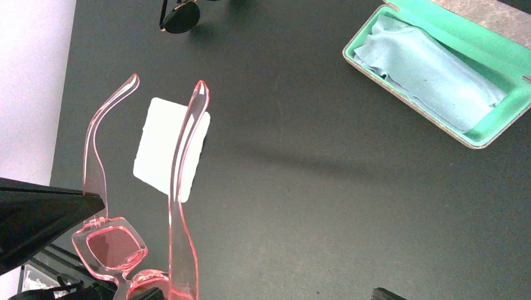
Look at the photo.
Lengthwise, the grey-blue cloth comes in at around 0.129m.
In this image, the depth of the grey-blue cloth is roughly 0.262m.
